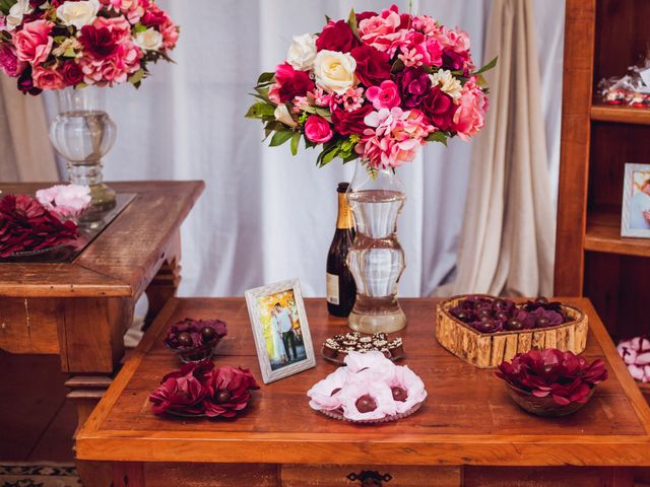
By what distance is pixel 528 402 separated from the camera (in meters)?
1.41

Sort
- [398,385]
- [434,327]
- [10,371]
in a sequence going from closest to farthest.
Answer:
[398,385] → [434,327] → [10,371]

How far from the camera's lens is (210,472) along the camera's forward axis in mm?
1439

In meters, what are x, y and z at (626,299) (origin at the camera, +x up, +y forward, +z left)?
(-0.15, 2.47, -0.80)

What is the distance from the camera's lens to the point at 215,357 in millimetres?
1666

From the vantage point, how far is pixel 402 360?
1.63 meters

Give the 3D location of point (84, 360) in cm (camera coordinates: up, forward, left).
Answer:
(-21, 169, 44)

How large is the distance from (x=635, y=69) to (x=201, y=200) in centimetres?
159

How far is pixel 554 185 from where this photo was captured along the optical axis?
10.6ft

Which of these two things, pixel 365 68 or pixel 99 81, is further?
pixel 99 81

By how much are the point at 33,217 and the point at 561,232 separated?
3.95 feet

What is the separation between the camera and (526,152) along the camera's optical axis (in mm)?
3006

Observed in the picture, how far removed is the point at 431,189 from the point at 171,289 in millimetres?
1208

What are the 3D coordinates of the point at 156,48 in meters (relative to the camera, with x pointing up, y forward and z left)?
(0.44, 2.07, 0.38)

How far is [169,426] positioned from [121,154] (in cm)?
198

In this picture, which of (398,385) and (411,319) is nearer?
(398,385)

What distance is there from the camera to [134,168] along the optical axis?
3264 mm

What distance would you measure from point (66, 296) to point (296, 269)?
1.64 metres

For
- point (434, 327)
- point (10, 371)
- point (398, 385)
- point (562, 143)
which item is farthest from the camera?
point (10, 371)

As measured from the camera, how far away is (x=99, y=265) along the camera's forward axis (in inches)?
69.1

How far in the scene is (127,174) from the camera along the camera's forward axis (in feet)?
10.7

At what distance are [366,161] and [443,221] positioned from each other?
70.7 inches

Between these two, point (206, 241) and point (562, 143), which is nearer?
point (562, 143)
